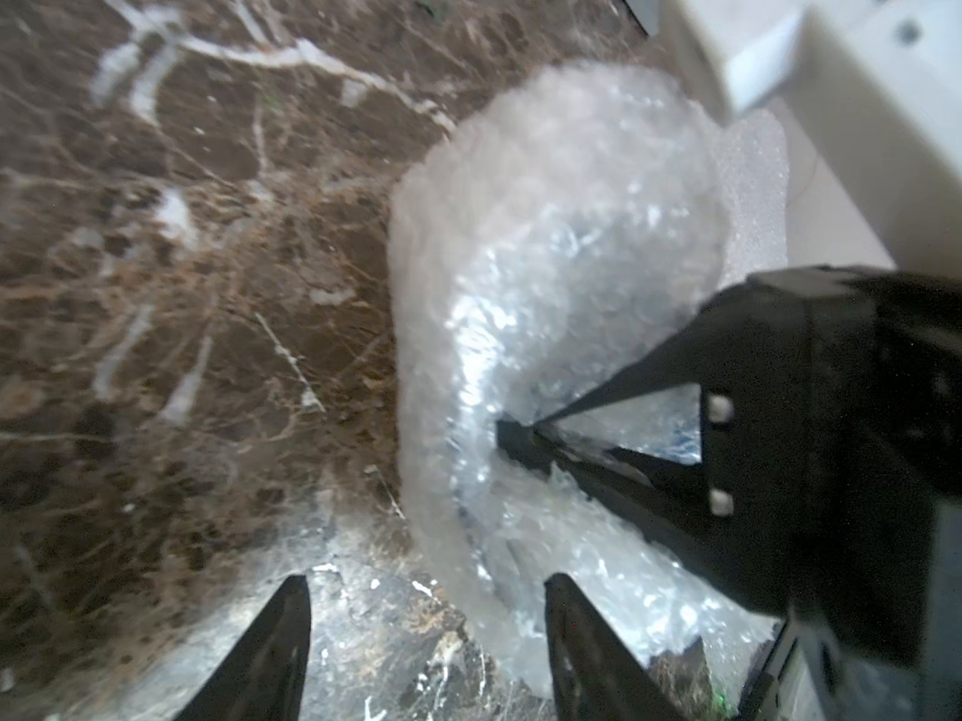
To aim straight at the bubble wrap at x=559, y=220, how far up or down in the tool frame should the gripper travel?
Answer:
Up: 7.5 centimeters.
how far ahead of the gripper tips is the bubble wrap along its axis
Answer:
Approx. 2.3 centimeters.
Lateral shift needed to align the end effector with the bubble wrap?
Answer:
Right: 2.7 centimeters.
